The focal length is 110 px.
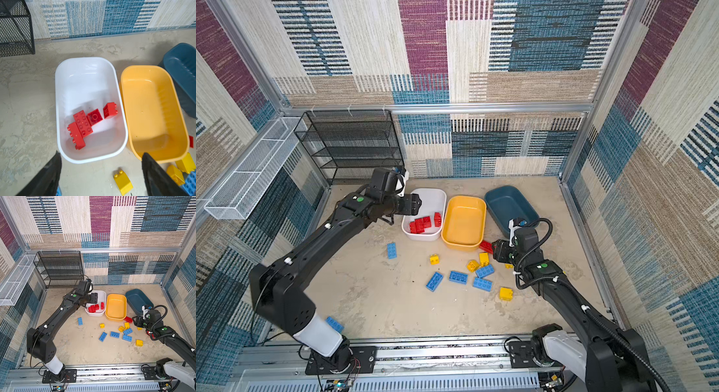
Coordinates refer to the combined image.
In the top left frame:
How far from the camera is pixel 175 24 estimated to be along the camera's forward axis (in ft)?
1.64

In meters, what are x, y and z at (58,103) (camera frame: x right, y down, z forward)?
(-0.096, 0.011, 0.273)

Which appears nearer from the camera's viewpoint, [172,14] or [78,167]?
[78,167]

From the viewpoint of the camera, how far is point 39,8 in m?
0.31

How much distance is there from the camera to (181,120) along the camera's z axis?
0.29 metres

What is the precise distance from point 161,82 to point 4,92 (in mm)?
479

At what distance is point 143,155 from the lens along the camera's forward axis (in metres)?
0.09

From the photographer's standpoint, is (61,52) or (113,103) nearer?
(113,103)

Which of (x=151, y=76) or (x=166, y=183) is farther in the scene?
(x=151, y=76)

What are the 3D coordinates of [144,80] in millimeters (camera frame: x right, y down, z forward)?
(165, -59, 380)

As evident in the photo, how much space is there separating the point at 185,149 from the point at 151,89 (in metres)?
0.18

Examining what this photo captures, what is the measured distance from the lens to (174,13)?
0.44 m

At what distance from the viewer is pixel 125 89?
14.24 inches

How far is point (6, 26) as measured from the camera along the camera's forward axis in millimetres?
307

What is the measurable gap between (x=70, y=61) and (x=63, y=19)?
16.0cm

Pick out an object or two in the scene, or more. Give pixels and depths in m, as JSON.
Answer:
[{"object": "red bricks", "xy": [84, 123], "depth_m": 0.300}]

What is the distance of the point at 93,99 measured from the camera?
343mm

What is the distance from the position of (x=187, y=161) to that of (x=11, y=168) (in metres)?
0.46
